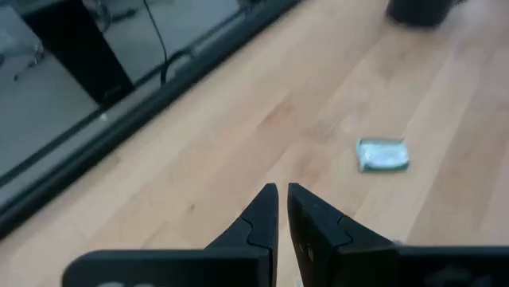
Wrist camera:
For my lab report, what is the width of the thing near (x=382, y=154)? Report lengths in cm. Number only.
5.4
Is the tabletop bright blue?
No, it's light wood-coloured.
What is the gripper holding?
Nothing visible.
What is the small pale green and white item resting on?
It is resting on the wooden surface.
